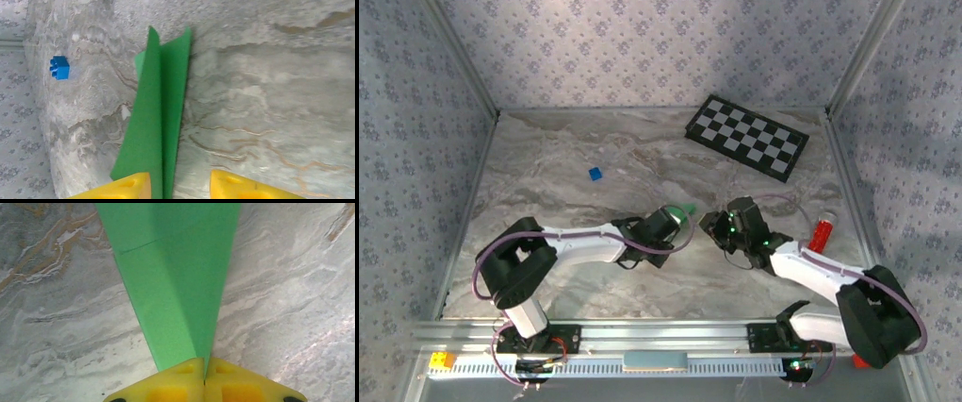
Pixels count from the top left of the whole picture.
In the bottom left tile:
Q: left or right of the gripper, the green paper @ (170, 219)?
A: Left, no doubt.
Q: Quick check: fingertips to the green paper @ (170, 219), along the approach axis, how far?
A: About 35 mm along the axis.
